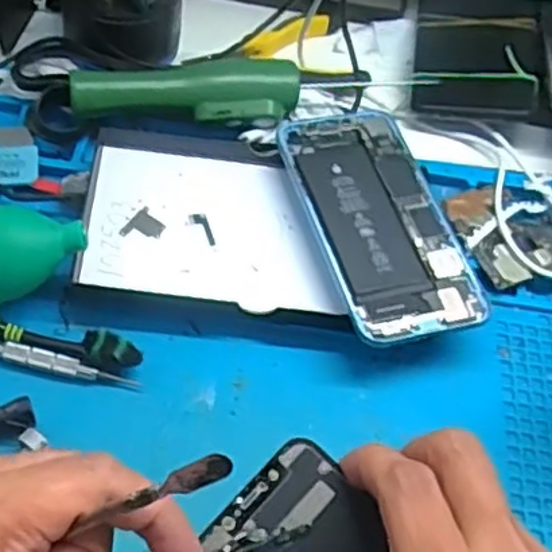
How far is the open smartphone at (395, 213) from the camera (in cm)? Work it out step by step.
Edge pixels: (328, 115), (430, 336)
Actual span across the line of sight ~ 13.3 cm
Apparent span = sqrt((430 - 328)**2 + (336 - 115)**2) = 243 px
Focal length ~ 790 px
Depth = focal length * actual span / apparent span = 790 * 13.3 / 243 = 43.2 cm
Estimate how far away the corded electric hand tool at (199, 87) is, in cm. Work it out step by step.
Edge pixels: (68, 90), (301, 90)
Actual span across the line of sight ~ 14.0 cm
Apparent span = 301 - 68 = 233 px
Depth = focal length * actual span / apparent span = 790 * 14.0 / 233 = 47.5 cm
